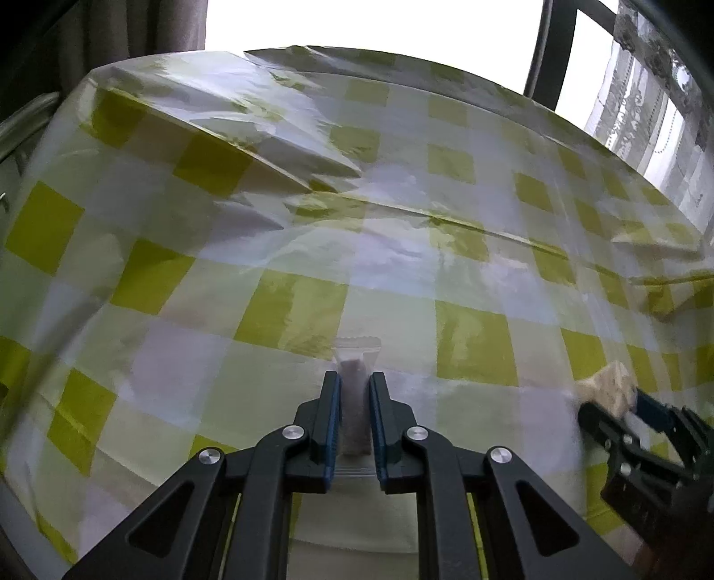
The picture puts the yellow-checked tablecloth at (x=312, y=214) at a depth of twenty-one centimetres.
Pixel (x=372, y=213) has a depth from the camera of twenty-three centimetres.
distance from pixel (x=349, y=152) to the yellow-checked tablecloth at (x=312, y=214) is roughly ten centimetres
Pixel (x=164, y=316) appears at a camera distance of fourteen centimetres.
